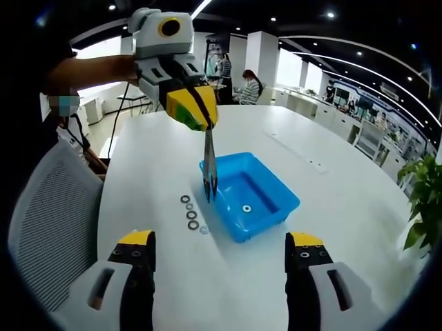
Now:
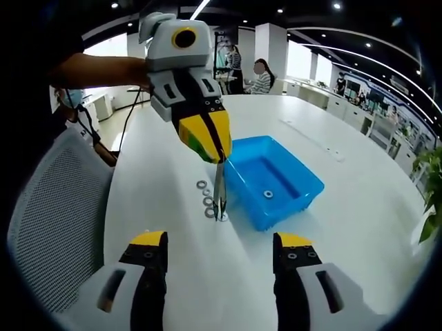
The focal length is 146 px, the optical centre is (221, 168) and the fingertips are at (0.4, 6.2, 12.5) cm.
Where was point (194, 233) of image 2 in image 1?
[178, 244]
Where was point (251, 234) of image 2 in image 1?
[230, 245]
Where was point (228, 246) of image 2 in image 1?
[210, 256]
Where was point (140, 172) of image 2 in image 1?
[129, 184]
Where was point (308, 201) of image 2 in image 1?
[284, 216]
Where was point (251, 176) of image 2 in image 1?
[231, 192]
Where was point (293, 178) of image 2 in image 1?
[271, 193]
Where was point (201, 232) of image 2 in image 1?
[185, 243]
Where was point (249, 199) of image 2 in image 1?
[228, 214]
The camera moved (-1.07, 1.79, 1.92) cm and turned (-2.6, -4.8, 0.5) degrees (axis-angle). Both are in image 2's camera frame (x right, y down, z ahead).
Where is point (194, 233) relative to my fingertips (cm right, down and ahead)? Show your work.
In image 1: (178, 244)
Lens distortion: too large to triangulate
Estimated depth ≈ 18.7 cm
Right of the camera ≈ -3.8 cm
Down from the camera ≈ 9.0 cm
From the fingertips = (right, down, depth) − fingertips = (-3.8, 9.0, 18.7) − (0.4, 6.2, 12.5) = (-4.2, 2.8, 6.2) cm
Between the fingers? no
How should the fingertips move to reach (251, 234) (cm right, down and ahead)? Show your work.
In image 1: (230, 245)
Lens distortion: small
With the camera's turn undone = (230, 245) rotated by (2.6, 4.8, -0.5) degrees = (243, 237)
Disparity in x = 243 − 251 = -8 px, too small to triangulate
Estimated depth ≈ 18.8 cm
Right of the camera ≈ 4.2 cm
Down from the camera ≈ 9.2 cm
From the fingertips = (right, down, depth) − fingertips = (4.2, 9.2, 18.8) − (0.4, 6.2, 12.5) = (3.8, 3.0, 6.3) cm
Between the fingers? no
